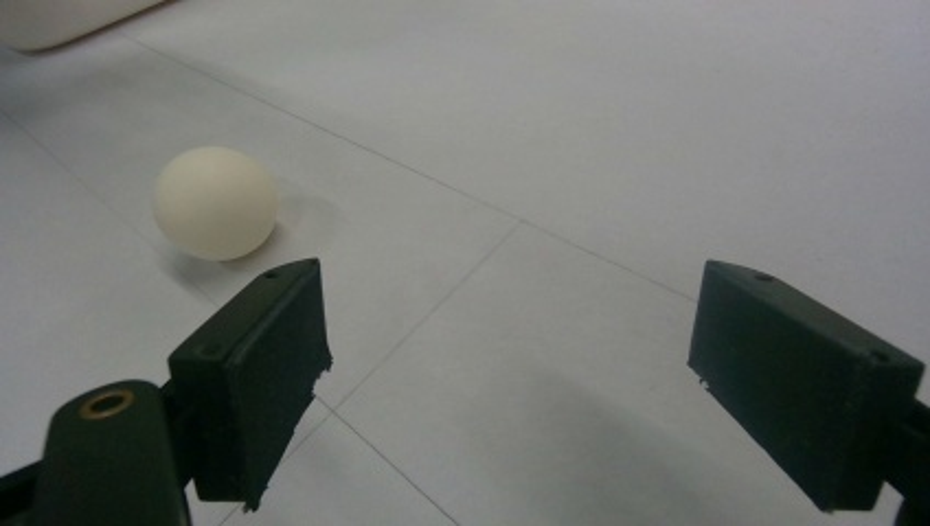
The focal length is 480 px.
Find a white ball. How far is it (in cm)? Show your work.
Position in the image: (213, 187)
Opposite edges: (216, 147), (216, 259)
Size in pixels = 259 − 147 = 112 px
Physical size ≈ 3.8 cm
Depth = focal length × physical size ÷ size in pixels = 480 × 3.8 ÷ 112 = 16.3 cm
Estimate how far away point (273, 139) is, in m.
0.233
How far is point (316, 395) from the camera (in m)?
0.138
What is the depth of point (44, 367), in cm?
15.5
